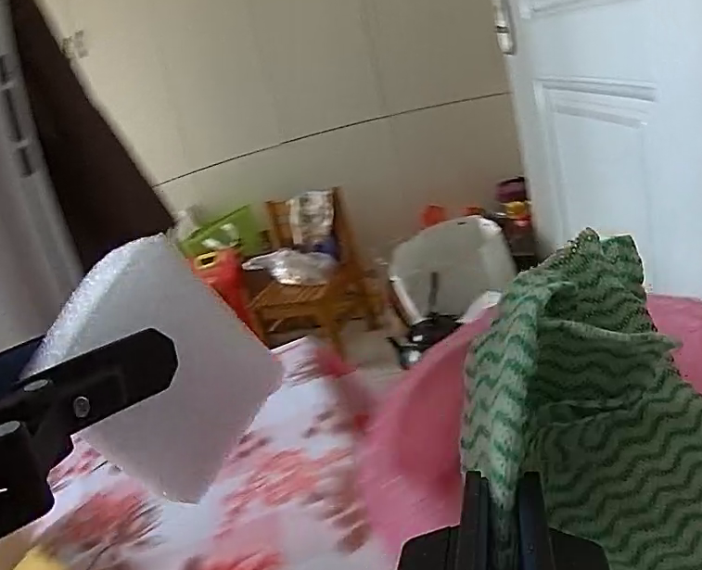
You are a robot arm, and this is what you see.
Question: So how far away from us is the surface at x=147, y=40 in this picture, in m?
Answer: 2.14 m.

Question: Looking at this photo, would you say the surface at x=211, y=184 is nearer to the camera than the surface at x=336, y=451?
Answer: No.

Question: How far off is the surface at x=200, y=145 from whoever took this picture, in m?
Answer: 2.28 m.

